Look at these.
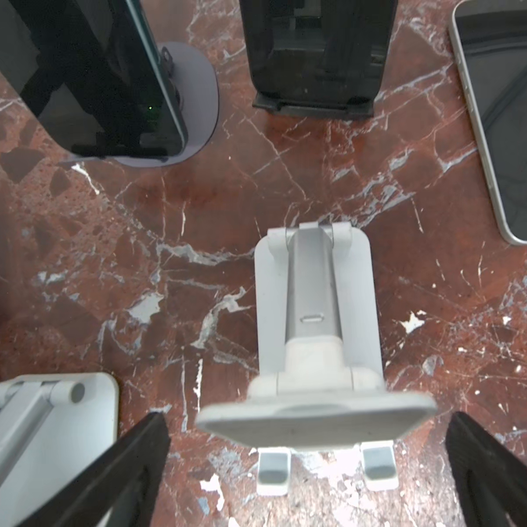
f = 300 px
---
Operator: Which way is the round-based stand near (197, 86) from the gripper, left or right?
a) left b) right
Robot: a)
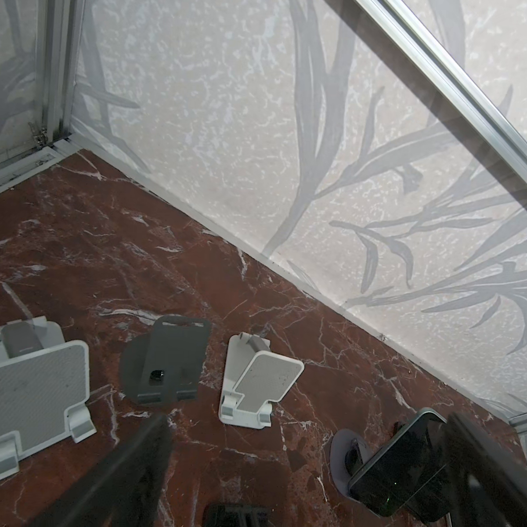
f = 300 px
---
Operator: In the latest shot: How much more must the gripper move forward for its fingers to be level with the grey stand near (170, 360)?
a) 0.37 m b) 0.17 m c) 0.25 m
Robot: b)
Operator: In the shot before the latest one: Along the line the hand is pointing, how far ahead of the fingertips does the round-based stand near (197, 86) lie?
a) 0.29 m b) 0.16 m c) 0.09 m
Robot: b)
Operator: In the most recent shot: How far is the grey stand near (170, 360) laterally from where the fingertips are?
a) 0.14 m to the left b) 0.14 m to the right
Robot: a)
